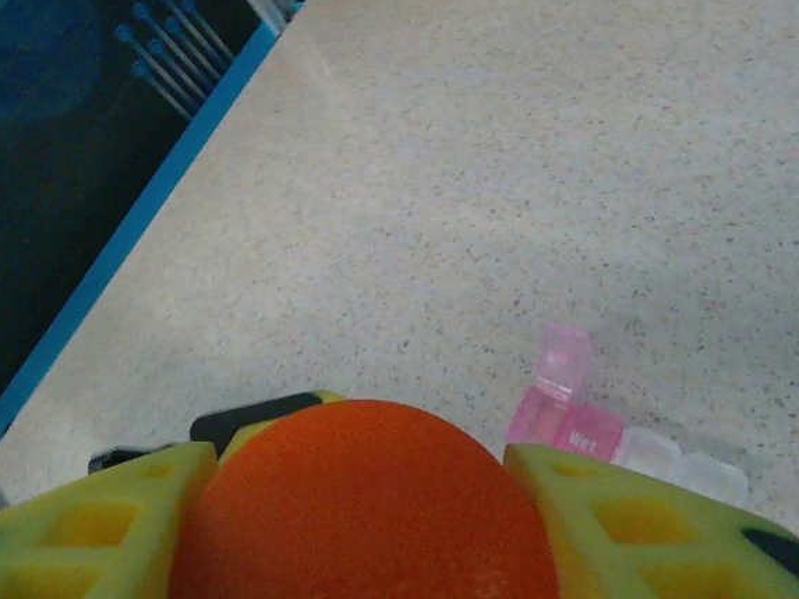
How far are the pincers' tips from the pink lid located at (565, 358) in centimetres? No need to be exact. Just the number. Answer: 25
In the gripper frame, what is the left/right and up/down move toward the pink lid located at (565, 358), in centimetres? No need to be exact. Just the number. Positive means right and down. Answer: [12, 11]
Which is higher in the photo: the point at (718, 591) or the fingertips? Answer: the fingertips
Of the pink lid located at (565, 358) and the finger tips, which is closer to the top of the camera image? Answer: the pink lid located at (565, 358)
